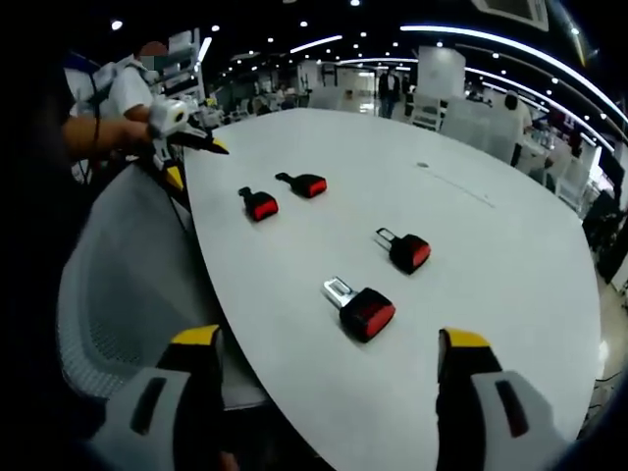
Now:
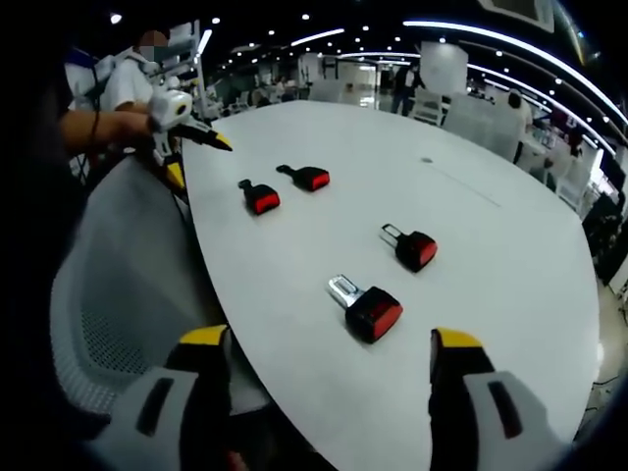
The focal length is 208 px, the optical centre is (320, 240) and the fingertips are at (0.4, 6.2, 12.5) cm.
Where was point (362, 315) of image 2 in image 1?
[356, 315]
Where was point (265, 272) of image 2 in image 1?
[263, 275]
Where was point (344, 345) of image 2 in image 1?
[339, 345]
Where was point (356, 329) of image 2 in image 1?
[350, 328]
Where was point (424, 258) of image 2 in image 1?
[417, 260]
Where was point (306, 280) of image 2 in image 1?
[302, 283]
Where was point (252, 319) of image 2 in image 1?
[251, 320]
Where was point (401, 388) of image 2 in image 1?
[396, 386]
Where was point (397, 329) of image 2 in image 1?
[391, 328]
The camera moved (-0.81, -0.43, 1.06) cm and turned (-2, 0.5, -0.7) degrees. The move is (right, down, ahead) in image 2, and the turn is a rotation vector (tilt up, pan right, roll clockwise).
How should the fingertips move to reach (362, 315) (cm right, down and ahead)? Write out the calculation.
In image 1: (356, 315)
Lens distortion: small
With the camera's turn undone = (356, 315) rotated by (2, -0.5, 0.7) degrees = (353, 307)
Disparity in x = 353 - 362 = -9 px, too small to triangulate
Depth by eye ≈ 19.5 cm
Right of the camera ≈ 4.2 cm
Down from the camera ≈ 7.5 cm
From the fingertips = (right, down, depth) - fingertips = (4.2, 7.5, 19.5) - (0.4, 6.2, 12.5) = (3.8, 1.3, 7.0) cm
Would the fingertips close on that exact spot? no
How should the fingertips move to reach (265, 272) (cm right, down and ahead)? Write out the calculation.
In image 1: (263, 275)
Lens distortion: small
With the camera's turn undone = (263, 275) rotated by (2, -0.5, 0.7) degrees = (261, 267)
Disparity in y = 267 - 272 = -5 px, too small to triangulate
Depth by eye ≈ 26.9 cm
Right of the camera ≈ -7.3 cm
Down from the camera ≈ 4.3 cm
From the fingertips = (right, down, depth) - fingertips = (-7.3, 4.3, 26.9) - (0.4, 6.2, 12.5) = (-7.7, -1.9, 14.4) cm
Would the fingertips close on that exact spot? no
